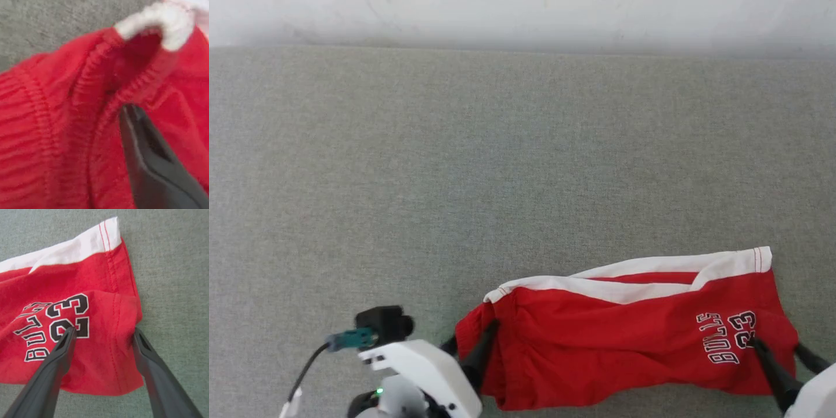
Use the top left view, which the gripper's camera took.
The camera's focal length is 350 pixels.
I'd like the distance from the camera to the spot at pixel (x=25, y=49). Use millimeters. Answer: 108 millimeters
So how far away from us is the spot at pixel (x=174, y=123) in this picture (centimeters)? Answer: 13.0 centimeters
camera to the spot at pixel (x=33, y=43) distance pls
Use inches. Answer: 4.3 inches
